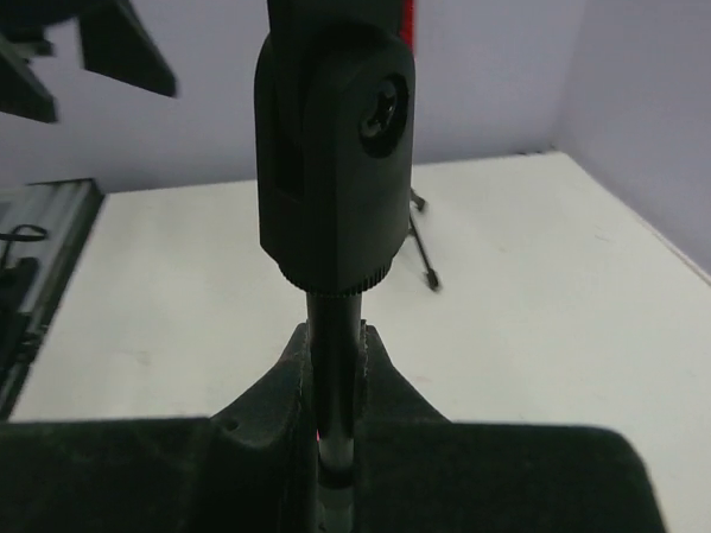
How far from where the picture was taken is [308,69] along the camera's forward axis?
68mm

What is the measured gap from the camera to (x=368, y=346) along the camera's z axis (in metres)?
0.124

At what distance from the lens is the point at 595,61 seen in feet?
2.191

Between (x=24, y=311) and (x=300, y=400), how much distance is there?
0.526 meters

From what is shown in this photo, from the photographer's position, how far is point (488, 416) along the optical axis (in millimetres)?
388

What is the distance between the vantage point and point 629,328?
461 mm

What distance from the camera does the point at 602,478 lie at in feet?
0.101

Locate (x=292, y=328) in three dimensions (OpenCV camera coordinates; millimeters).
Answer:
(-63, 62, 468)

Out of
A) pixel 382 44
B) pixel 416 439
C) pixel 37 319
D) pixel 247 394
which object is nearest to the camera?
pixel 416 439

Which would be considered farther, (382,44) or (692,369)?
(692,369)

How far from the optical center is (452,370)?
425mm

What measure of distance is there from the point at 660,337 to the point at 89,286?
603 mm

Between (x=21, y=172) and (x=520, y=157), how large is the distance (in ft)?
2.462

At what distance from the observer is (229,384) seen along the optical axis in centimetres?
41.6

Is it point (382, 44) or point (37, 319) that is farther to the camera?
point (37, 319)

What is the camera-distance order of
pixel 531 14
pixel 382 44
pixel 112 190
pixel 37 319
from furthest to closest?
pixel 112 190 > pixel 531 14 > pixel 37 319 > pixel 382 44

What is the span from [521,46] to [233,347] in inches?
23.26

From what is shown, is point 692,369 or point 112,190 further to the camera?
point 112,190

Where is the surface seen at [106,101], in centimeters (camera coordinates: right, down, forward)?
(-33.8, -22.4, 63.3)

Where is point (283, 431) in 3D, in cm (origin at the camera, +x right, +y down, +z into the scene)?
(-1.1, 2.5, 7.0)

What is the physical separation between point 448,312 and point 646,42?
431mm

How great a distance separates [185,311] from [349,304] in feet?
1.415

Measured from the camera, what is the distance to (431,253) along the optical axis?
0.557 metres
